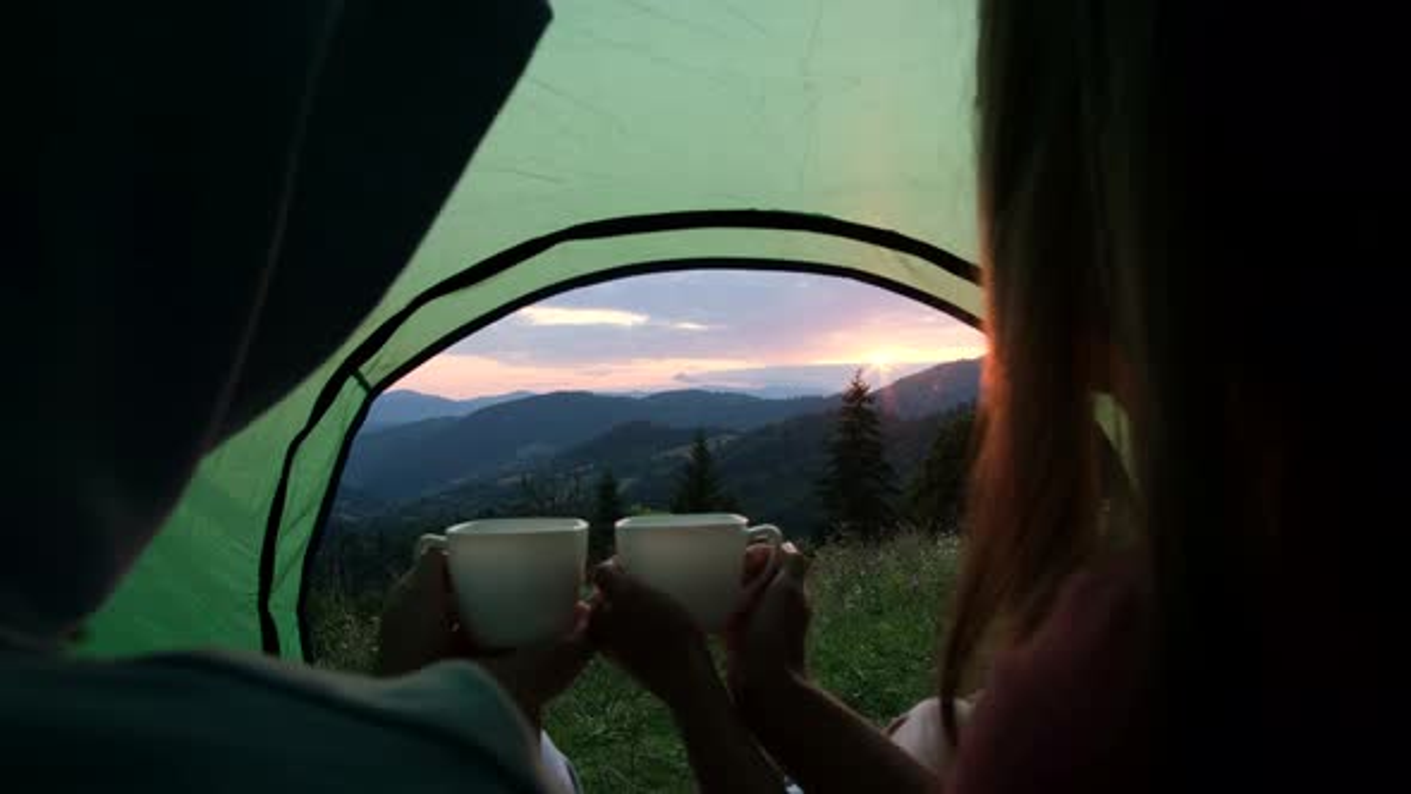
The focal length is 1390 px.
**In this picture, how far from the camera is the white ceramic cup seen at (515, 577)?
A: 0.909 meters
B: 1.894 meters**
A

**How far back from the lens is pixel (108, 448)?
A: 0.281 meters
B: 0.162 meters
C: 0.487 meters
D: 0.093 meters**
C

**Is the separation between pixel (711, 570) and the camera under 2 meters?
A: Yes
B: No**
A

**Does pixel (32, 180) sit beyond the 0.63 meters mark from the camera?
A: No
B: Yes**
A

**Can you tell how far pixel (1106, 651) is from the camera?
A: 0.614 meters
B: 0.069 meters
C: 0.144 meters
D: 0.297 meters**
A

